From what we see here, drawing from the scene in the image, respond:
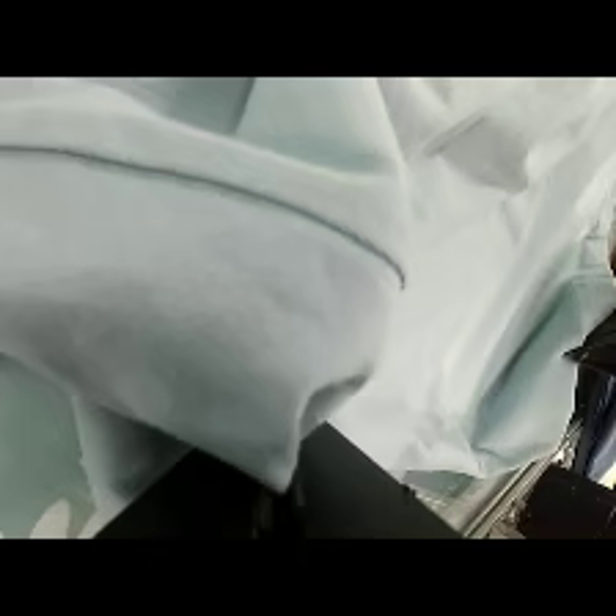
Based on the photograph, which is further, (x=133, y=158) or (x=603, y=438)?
(x=603, y=438)

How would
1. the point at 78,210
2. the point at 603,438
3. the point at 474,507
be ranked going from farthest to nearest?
the point at 603,438 > the point at 474,507 > the point at 78,210

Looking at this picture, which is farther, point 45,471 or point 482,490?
point 482,490

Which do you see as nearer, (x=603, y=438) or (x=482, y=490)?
(x=482, y=490)

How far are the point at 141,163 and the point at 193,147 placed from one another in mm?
17

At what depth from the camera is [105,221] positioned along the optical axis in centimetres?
15.1

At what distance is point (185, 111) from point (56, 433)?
0.287 feet

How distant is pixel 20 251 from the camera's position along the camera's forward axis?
0.463 feet

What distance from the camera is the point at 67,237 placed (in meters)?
0.146

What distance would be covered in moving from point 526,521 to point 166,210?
1.975 feet

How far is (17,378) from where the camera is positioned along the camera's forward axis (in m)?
0.153

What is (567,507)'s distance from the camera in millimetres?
639

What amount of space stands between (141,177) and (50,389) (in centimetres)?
5.5

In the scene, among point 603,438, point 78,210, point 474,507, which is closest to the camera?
point 78,210

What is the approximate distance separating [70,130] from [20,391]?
6.1cm

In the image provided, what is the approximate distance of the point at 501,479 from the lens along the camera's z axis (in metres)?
0.597

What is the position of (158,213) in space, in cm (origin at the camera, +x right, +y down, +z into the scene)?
(-3.1, -2.6, 16.0)

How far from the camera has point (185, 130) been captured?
0.536ft

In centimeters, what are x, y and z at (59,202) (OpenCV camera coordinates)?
(-5.0, -2.5, 14.4)

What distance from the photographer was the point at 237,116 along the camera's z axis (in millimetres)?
177

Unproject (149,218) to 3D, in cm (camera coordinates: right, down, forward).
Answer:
(-3.3, -2.4, 15.9)

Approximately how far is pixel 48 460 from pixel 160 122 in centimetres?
9.0

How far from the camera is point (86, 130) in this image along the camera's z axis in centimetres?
14.4
